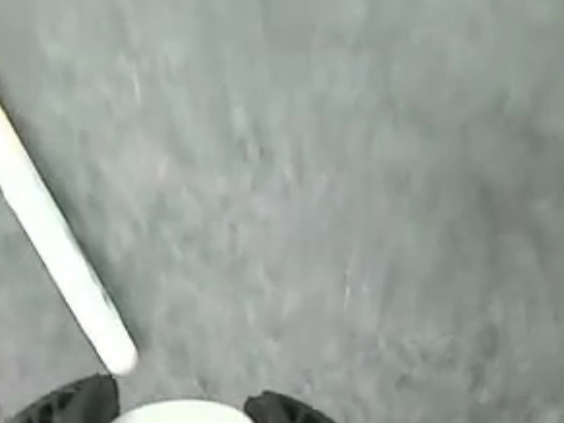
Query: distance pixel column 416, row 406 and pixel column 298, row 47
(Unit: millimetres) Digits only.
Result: 127
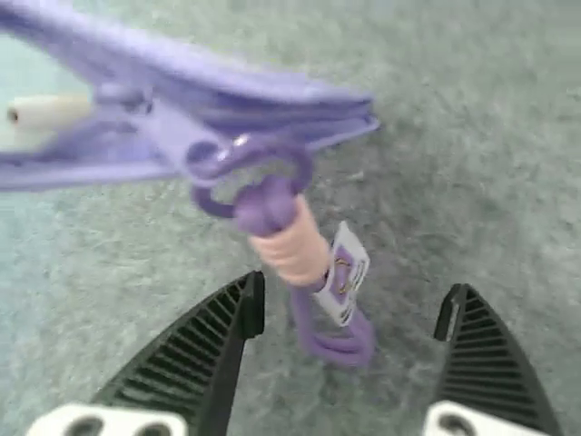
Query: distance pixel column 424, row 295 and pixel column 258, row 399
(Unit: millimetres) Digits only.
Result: 97
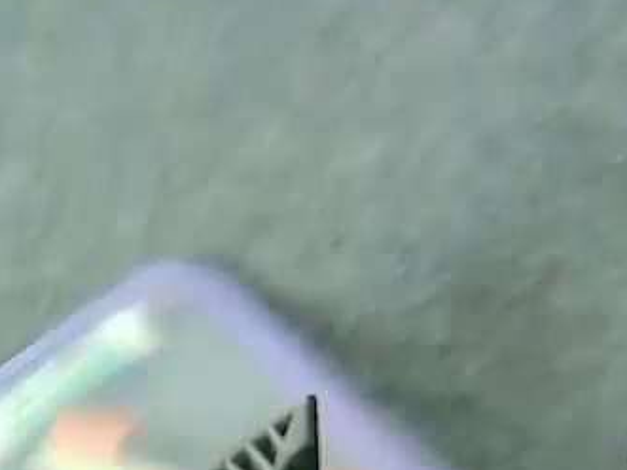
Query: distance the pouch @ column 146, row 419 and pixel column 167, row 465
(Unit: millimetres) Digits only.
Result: 20
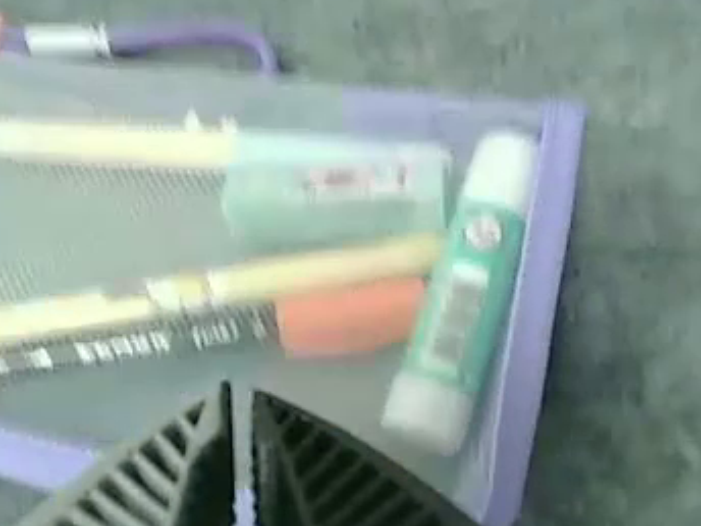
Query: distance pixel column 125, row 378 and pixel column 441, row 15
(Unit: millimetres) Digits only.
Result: 154
